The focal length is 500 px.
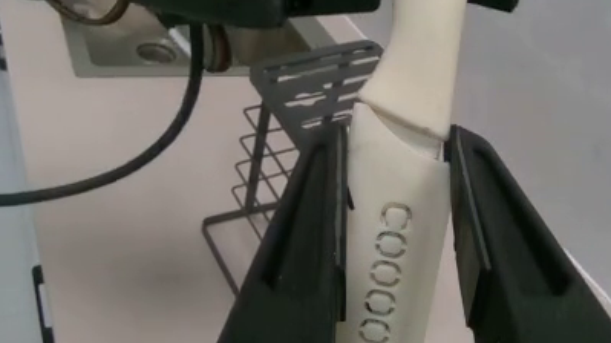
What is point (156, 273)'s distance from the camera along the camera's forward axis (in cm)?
49.7

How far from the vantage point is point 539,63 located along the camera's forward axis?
26.18 inches

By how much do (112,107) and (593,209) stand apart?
2.074 feet

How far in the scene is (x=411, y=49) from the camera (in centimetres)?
9.3

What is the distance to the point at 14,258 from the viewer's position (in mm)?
1362

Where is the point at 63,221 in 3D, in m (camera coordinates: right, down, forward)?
(-0.233, 0.048, 0.514)

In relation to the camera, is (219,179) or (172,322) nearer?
(172,322)

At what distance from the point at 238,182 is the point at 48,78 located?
0.28 metres

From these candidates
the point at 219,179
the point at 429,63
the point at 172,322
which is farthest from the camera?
the point at 219,179

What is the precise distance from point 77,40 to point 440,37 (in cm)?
75.8

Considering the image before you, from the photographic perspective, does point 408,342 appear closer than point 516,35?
Yes

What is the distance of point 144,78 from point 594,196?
2.065 feet

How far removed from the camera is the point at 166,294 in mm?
483

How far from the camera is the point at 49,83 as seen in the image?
25.97 inches

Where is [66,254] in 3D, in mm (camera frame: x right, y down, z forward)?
(-218, 76, 488)

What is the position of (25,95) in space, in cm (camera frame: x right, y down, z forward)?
(-33.3, -9.2, 63.1)

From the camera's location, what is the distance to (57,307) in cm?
45.0

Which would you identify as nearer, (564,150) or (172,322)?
(172,322)

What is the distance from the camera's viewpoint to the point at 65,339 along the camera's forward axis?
43.1 cm

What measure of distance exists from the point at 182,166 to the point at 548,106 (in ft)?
1.61

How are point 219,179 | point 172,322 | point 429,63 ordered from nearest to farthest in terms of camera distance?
1. point 429,63
2. point 172,322
3. point 219,179

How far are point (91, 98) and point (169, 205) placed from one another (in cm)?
20.0

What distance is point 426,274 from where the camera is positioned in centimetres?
10.7
